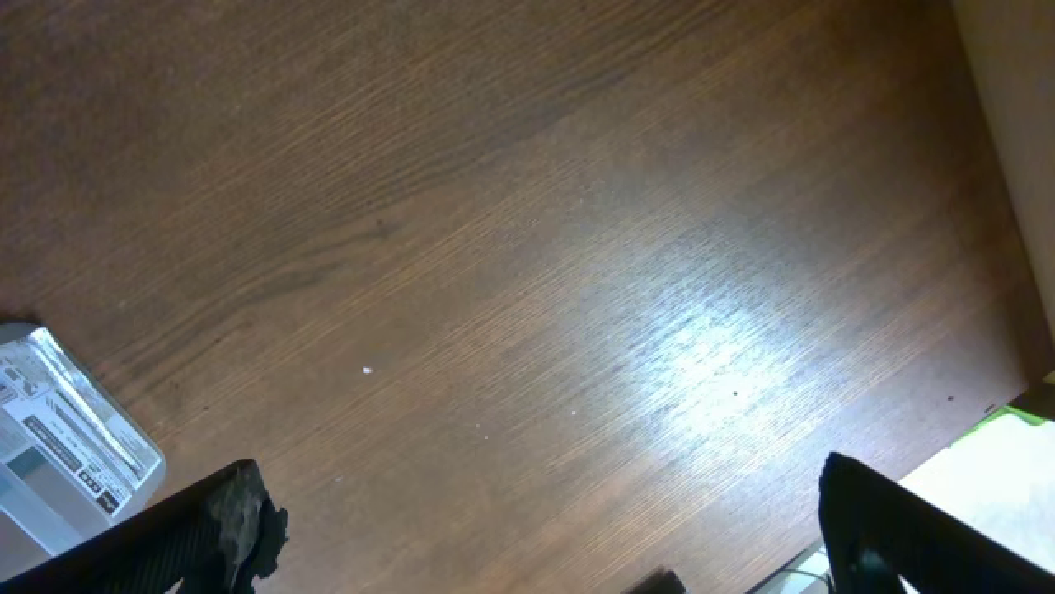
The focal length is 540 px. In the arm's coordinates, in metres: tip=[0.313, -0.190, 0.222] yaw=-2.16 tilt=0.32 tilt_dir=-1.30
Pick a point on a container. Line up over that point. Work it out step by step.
Container: at (83, 462)
Going straight down, the gripper lands at: (443, 281)
Error right in the image ≈ -0.169 m
Error up in the image ≈ -0.070 m
Image right, in the arm's axes = (cos(yaw), sin(yaw)) = (cos(-2.16), sin(-2.16)) = (-0.556, -0.831)
Image up, in the arm's axes = (-sin(yaw), cos(yaw)) = (0.831, -0.556)
Move = error right × image right + error up × image up = -0.169 × (-0.556, -0.831) + (-0.070) × (0.831, -0.556) = (0.036, 0.179) m
New position = tip + move = (0.313, -0.190) + (0.036, 0.179) = (0.349, -0.011) m
Length of the move = √(0.036² + 0.179²) = 0.183 m
Lined up already (within 0.02 m)? 0.183 ≥ 0.02, so no
